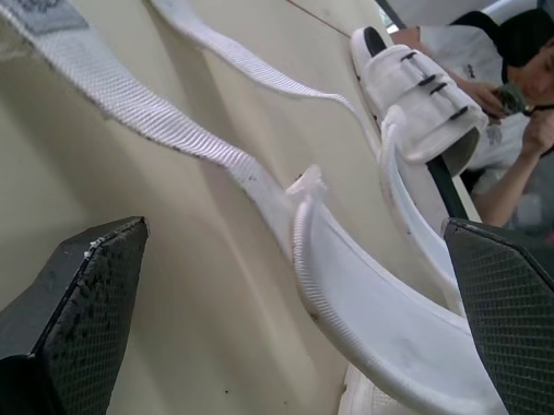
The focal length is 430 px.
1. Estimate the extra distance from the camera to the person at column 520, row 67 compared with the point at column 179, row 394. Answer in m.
1.048 m.
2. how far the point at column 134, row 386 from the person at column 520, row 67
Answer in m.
1.317 m.
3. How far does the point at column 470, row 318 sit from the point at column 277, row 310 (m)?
0.062 m.
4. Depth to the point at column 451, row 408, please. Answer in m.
0.095 m.
